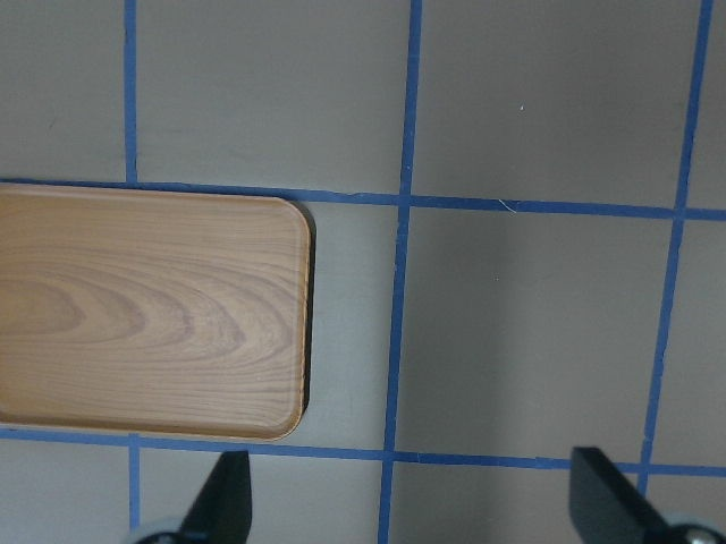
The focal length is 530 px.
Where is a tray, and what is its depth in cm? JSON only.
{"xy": [154, 306], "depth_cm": 48.7}
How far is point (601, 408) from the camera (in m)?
0.494
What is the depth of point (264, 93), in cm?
46.1
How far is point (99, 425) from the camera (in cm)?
50.3
